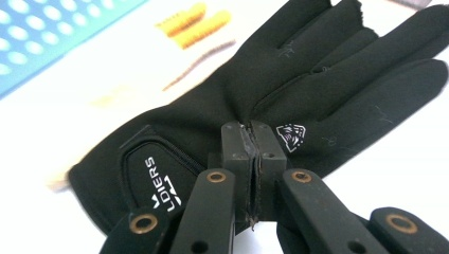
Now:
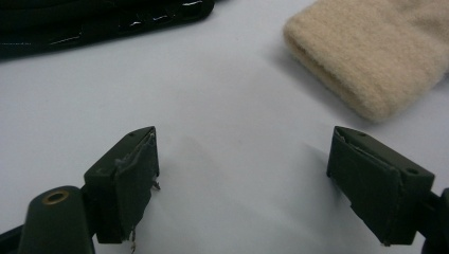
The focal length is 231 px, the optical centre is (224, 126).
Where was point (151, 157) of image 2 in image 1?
on the gripper
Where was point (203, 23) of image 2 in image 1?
out of view
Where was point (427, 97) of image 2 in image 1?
out of view
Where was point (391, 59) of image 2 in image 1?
out of view
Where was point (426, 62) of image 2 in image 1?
out of view
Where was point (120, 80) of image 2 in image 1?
out of view
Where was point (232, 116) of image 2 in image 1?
out of view
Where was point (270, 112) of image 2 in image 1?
out of view
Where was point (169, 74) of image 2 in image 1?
out of view
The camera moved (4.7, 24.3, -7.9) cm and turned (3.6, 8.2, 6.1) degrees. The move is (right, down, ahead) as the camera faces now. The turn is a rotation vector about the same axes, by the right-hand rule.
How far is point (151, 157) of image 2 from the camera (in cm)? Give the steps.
In image 1: it moves with the camera, so can't triangulate
Depth ≈ 8.6 cm
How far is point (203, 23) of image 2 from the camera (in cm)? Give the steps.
In image 1: out of view, so can't triangulate
Depth ≈ 15.5 cm
